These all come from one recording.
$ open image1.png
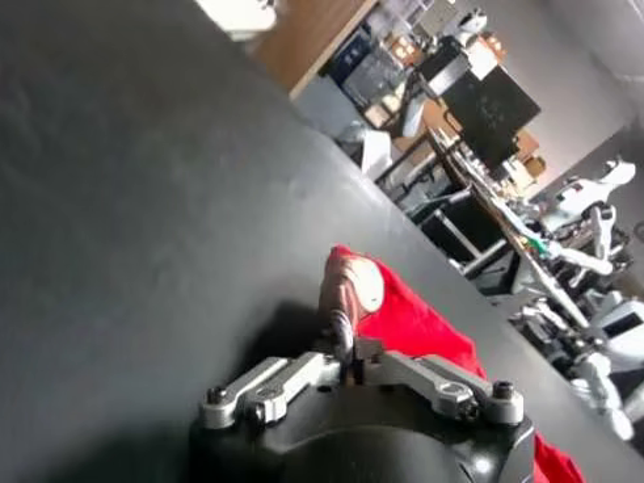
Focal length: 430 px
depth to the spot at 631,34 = 532.4 centimeters
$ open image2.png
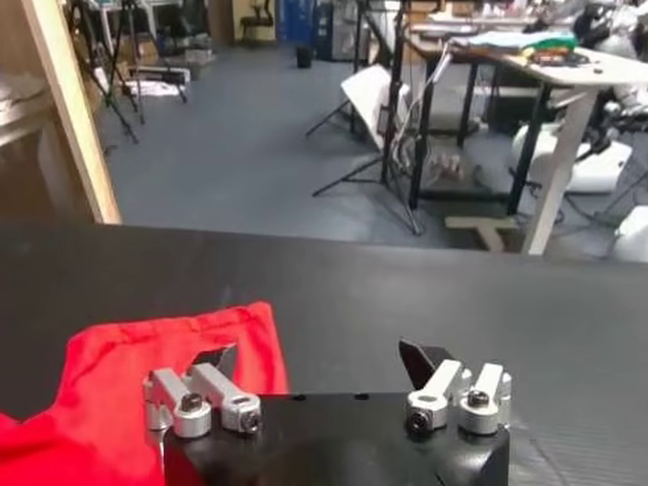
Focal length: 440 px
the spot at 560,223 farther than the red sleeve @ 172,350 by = 180.8 centimeters
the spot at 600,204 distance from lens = 228.3 centimeters
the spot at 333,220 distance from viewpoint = 212.7 centimeters
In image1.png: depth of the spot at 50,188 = 18.7 centimeters
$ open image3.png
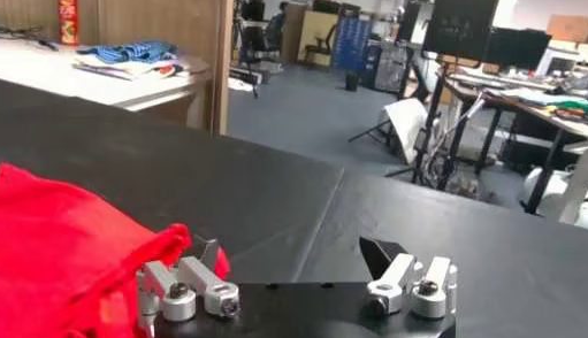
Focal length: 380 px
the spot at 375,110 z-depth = 467.0 centimeters
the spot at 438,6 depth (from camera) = 200.5 centimeters
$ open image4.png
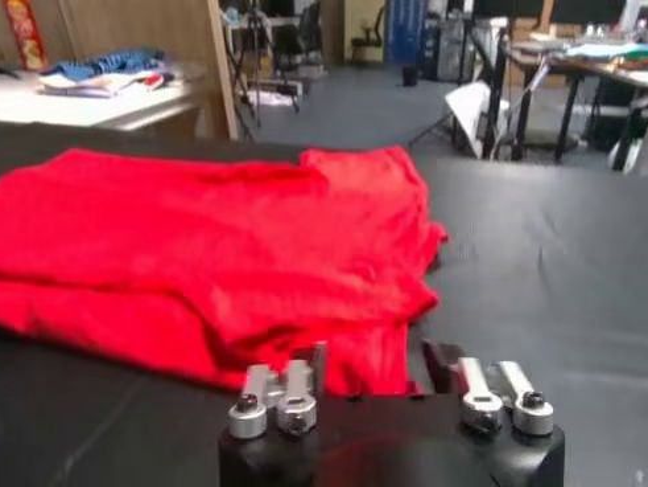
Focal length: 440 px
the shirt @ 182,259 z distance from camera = 35.1 centimeters
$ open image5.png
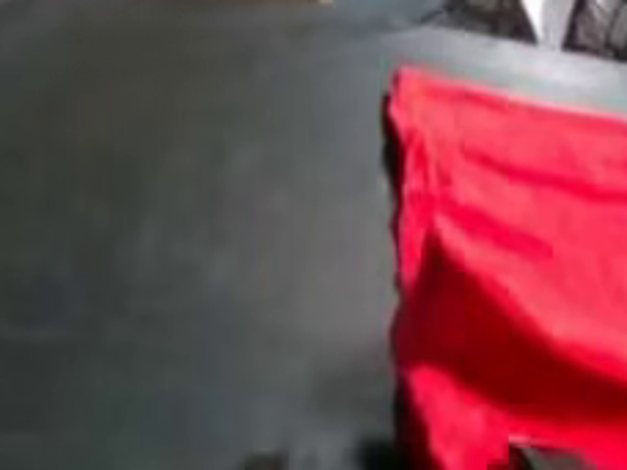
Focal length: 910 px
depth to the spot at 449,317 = 27.5 centimeters
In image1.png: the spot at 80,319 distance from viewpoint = 15.8 centimeters
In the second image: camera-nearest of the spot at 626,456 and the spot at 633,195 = the spot at 626,456
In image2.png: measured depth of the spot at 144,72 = 444.2 centimeters
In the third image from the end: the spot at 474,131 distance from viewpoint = 375.0 centimeters
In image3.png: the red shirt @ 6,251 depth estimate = 26.7 centimeters
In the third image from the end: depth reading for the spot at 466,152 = 345.1 centimeters
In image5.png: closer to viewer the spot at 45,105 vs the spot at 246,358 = the spot at 246,358
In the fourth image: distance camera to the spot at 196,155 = 62.2 centimeters
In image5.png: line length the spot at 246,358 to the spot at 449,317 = 6.3 centimeters
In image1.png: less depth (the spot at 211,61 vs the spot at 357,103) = the spot at 211,61
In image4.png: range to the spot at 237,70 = 454.1 centimeters
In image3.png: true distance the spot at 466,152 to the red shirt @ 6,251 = 363.7 centimeters
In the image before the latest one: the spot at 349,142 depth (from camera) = 346.2 centimeters
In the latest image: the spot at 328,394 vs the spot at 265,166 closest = the spot at 328,394
